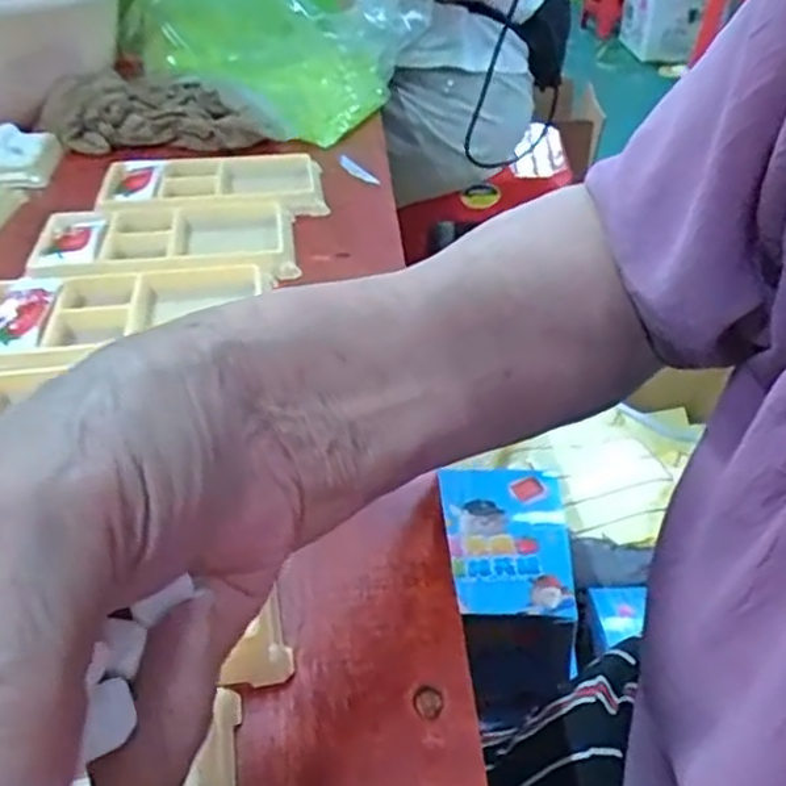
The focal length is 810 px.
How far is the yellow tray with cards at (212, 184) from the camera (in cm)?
49.1
